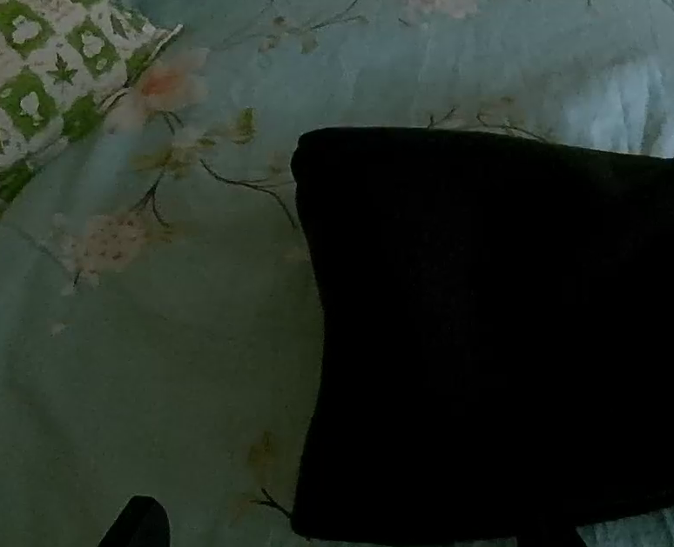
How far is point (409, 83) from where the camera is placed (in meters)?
0.329

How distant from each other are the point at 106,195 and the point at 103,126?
0.080m

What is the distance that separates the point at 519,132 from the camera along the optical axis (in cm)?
29.3

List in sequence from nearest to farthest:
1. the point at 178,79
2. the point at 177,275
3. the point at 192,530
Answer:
the point at 192,530 → the point at 177,275 → the point at 178,79

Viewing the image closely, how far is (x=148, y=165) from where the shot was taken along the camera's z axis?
0.313 metres

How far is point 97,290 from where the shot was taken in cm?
25.5

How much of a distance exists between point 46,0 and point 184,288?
0.263 metres

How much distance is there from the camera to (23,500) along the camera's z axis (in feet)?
0.602

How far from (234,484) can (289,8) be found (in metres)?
0.372

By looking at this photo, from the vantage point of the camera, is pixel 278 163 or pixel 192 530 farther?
pixel 278 163

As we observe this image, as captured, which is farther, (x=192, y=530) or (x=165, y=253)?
(x=165, y=253)

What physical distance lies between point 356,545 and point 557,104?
0.279 meters

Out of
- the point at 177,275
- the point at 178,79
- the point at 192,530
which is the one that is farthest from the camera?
the point at 178,79

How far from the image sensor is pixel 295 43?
0.373m

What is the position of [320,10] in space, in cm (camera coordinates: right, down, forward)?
(-1.4, -21.5, 39.8)

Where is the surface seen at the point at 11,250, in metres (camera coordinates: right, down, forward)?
(-0.195, -0.020, 0.281)

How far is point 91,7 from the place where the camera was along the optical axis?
0.345 metres

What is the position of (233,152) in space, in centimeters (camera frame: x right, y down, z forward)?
(-6.0, -7.2, 30.8)

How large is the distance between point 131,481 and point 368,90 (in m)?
0.262

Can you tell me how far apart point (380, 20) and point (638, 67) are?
19.7cm

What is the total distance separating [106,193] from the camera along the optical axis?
303 mm

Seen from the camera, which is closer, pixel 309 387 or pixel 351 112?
pixel 309 387

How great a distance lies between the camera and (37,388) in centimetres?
21.9
